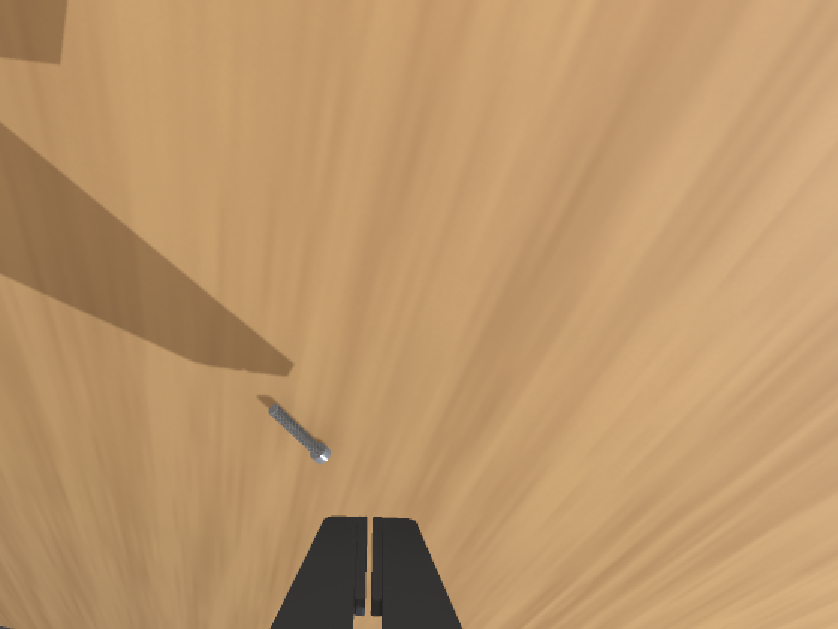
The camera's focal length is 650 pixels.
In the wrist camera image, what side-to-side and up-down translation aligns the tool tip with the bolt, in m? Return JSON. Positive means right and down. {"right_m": -0.017, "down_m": -0.002}
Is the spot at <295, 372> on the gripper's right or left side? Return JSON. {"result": "left"}
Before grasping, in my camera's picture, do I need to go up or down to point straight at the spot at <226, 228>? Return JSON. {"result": "up"}
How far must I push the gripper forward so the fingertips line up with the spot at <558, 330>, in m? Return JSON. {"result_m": 0.011}
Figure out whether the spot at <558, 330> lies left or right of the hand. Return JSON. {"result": "right"}
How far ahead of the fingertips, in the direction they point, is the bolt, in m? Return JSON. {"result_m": 0.029}
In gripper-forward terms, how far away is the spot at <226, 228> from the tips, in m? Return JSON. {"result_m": 0.012}
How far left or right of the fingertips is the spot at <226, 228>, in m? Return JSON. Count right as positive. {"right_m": -0.026}
